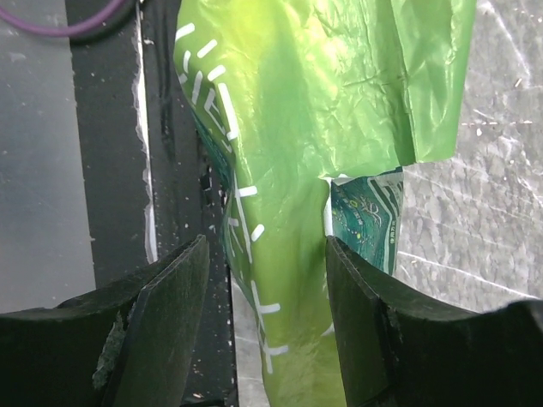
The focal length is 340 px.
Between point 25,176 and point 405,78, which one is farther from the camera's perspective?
point 25,176

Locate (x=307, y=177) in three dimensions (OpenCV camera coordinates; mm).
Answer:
(15, -11, 144)

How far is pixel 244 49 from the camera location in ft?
0.430

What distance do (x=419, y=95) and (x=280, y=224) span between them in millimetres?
85

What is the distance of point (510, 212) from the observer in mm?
345

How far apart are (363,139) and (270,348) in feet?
0.330

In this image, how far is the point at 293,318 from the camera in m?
0.146

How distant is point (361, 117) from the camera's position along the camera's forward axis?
0.153 metres

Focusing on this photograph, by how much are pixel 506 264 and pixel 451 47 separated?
0.301 metres

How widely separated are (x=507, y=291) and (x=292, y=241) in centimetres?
33.4

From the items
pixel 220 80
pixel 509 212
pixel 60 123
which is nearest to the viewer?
pixel 220 80

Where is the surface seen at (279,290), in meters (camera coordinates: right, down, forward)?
(0.003, 0.036, 0.139)

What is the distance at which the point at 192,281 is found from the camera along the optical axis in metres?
0.121

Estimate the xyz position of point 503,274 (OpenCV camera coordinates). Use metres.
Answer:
(0.247, 0.076, 0.350)

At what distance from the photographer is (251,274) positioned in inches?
5.47

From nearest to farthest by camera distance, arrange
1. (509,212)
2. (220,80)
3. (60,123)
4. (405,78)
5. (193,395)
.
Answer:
(220,80)
(405,78)
(60,123)
(193,395)
(509,212)

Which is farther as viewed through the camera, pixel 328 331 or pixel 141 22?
pixel 141 22

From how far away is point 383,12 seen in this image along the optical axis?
5.67 inches

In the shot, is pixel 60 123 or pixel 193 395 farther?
pixel 193 395

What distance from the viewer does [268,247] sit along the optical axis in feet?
0.442

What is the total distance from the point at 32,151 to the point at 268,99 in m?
0.246

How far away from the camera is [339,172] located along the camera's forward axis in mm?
151

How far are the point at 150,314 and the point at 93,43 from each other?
0.912ft
